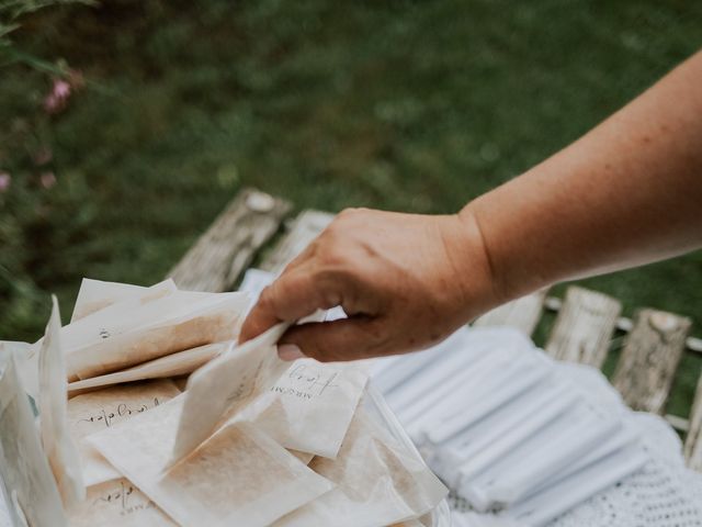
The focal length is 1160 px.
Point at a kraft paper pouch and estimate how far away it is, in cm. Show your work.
Pixel: (58, 415)
Edges: (52, 296), (69, 507)
Size in the image = sqrt((69 - 52)^2 + (507 - 296)^2) = 212 px
True size ≈ 11.5 cm
Depth = focal length * true size / size in the image = 1160 * 11.5 / 212 = 62.9 cm
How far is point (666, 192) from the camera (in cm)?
64.8
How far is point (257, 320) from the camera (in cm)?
67.8
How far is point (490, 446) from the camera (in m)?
0.932
